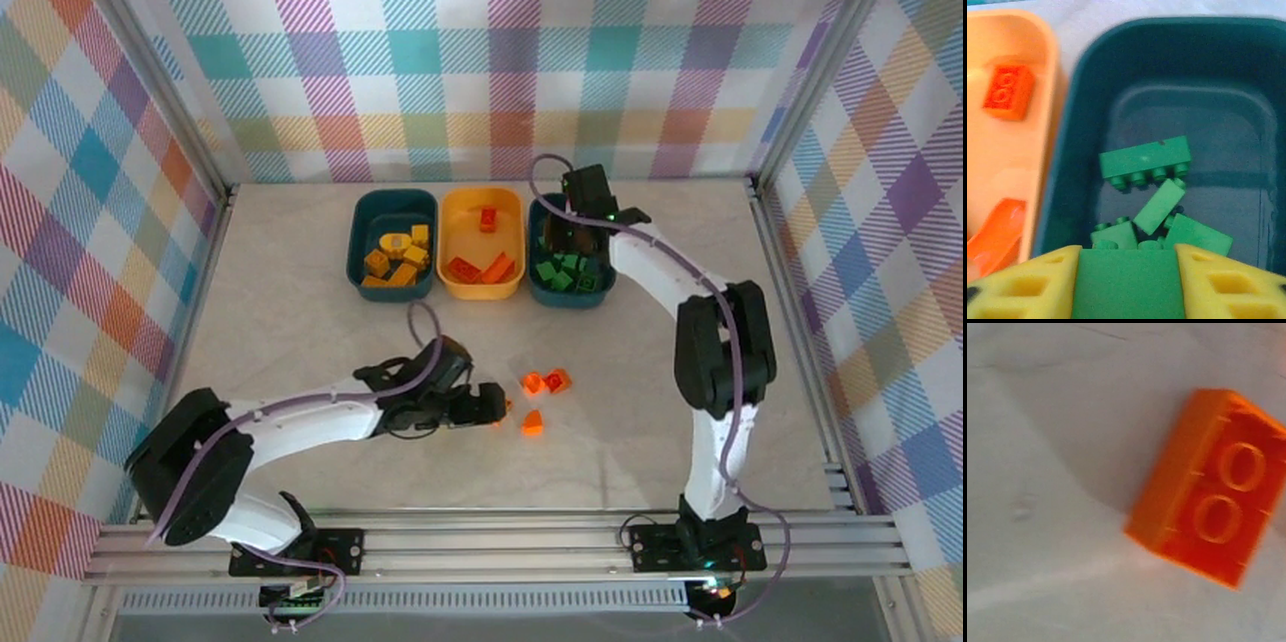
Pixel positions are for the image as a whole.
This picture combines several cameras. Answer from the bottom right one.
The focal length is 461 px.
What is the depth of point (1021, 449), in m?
0.122
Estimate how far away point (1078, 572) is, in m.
0.133
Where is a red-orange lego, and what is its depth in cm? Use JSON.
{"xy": [1213, 487], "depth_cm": 12.8}
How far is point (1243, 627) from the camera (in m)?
0.162
